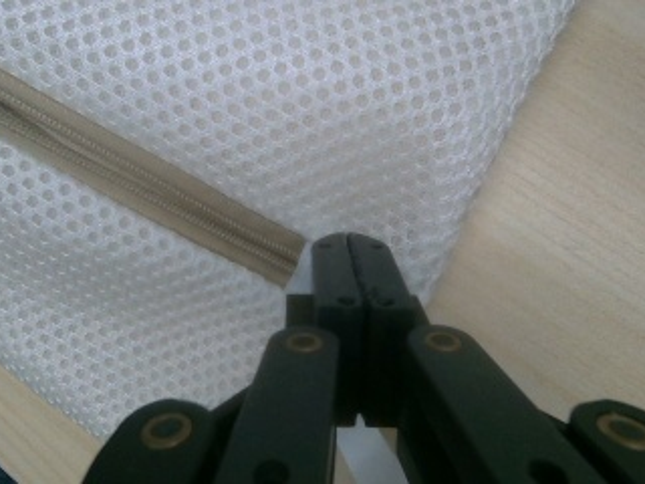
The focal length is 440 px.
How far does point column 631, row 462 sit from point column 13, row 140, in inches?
Approx. 5.7 inches.
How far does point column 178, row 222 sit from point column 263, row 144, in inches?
Approx. 1.2 inches.
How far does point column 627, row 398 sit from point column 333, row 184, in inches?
Approx. 3.4 inches.
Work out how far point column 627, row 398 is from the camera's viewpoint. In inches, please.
Approx. 4.2 inches.
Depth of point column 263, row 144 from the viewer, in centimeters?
Approx. 11.1 centimeters.
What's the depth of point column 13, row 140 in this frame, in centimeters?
Approx. 11.5 centimeters.
